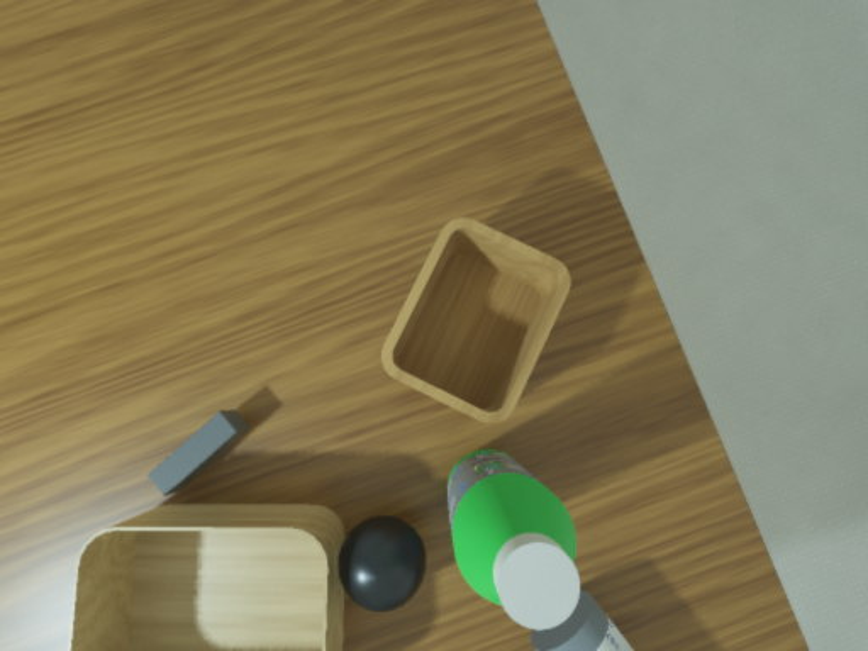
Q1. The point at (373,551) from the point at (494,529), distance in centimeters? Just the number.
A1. 11.9

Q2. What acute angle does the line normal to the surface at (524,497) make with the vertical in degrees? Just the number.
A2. 66

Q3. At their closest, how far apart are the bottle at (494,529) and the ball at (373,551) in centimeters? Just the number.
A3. 2.4

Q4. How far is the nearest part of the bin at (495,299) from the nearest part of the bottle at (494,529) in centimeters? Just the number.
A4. 2.2

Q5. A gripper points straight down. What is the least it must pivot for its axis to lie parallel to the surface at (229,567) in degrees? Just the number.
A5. 90

